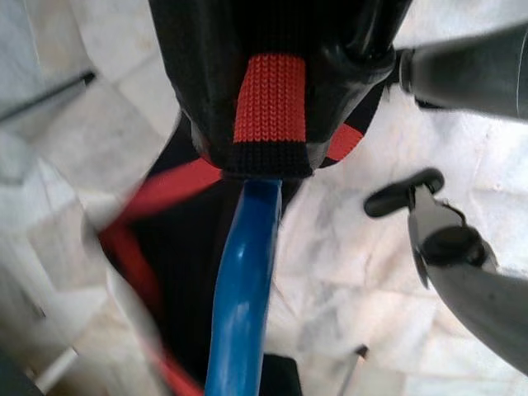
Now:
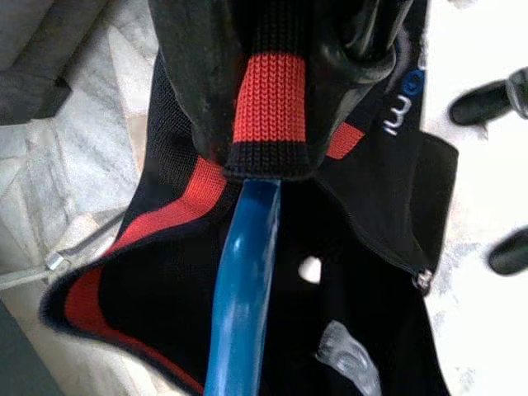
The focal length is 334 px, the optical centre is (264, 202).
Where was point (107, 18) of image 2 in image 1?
out of view
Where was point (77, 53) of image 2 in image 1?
out of view
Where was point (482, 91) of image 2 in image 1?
hidden
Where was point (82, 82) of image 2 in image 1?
out of view
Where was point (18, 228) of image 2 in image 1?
out of view
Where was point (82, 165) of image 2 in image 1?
out of view
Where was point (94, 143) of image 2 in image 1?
out of view
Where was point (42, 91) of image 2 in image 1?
out of view
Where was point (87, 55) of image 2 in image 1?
out of view
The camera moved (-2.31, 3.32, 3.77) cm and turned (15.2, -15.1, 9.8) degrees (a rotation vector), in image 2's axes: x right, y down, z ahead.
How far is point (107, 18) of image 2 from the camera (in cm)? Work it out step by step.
Same point in image 1: out of view, so can't triangulate
Depth by eye ≈ 91.3 cm
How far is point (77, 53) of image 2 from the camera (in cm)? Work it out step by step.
Same point in image 1: out of view, so can't triangulate
Depth by eye ≈ 99.7 cm
